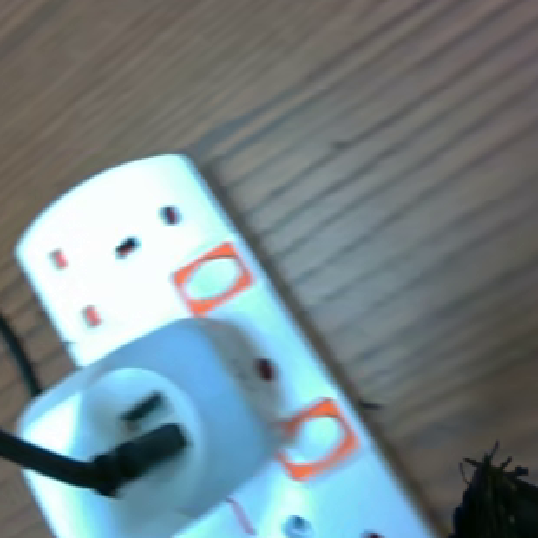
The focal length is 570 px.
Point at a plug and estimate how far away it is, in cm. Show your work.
Pixel: (165, 405)
Endpoints: (105, 357), (196, 517)
Apparent size = sqrt((196 - 105)**2 + (517 - 357)**2) = 184 px
Actual size ~ 4.5 cm
Distance from the camera = focal length * actual size / apparent size = 570 * 4.5 / 184 = 13.9 cm
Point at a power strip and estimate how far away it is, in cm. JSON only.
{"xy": [134, 254], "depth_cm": 17.5}
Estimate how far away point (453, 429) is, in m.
0.165
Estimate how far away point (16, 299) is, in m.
0.221
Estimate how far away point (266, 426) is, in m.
0.137
